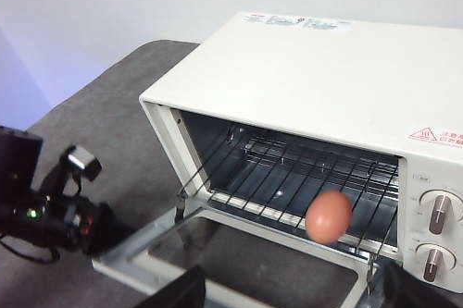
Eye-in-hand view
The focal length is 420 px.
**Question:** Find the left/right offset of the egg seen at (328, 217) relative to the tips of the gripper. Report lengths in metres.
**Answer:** Around 0.035 m to the right.

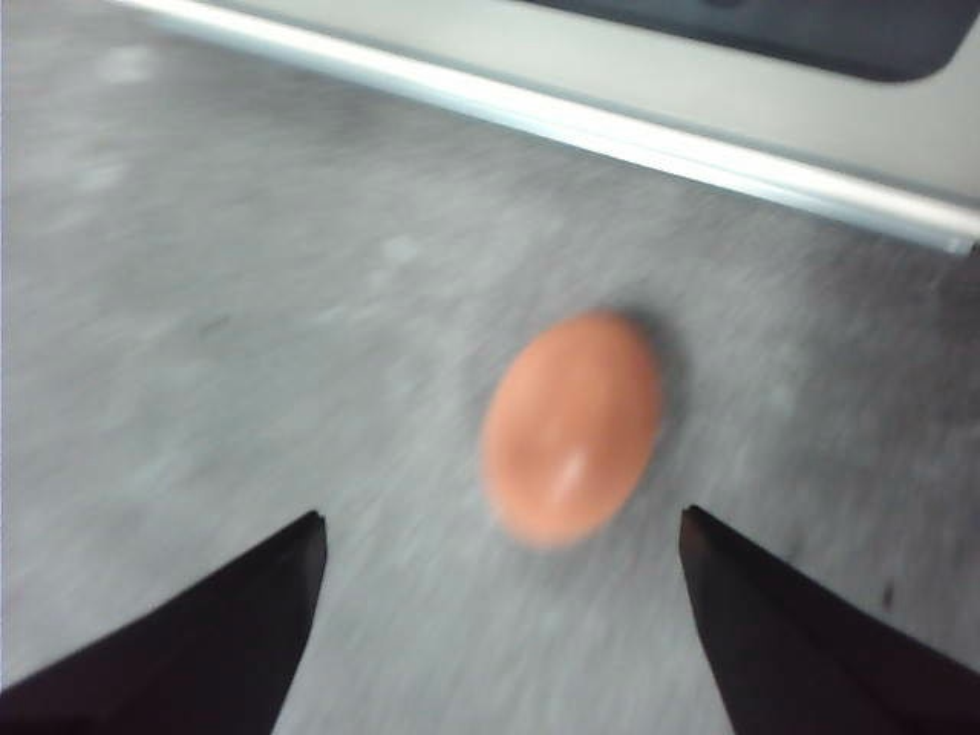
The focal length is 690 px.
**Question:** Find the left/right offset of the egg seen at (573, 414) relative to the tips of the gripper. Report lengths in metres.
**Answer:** Around 0.016 m to the right.

